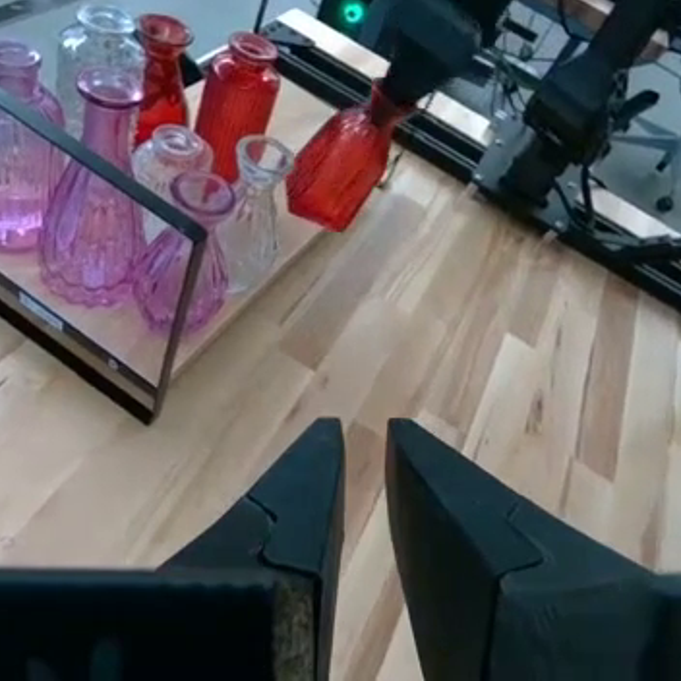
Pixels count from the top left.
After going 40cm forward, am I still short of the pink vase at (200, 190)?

no

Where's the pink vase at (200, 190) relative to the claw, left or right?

Left for the pink vase at (200, 190).

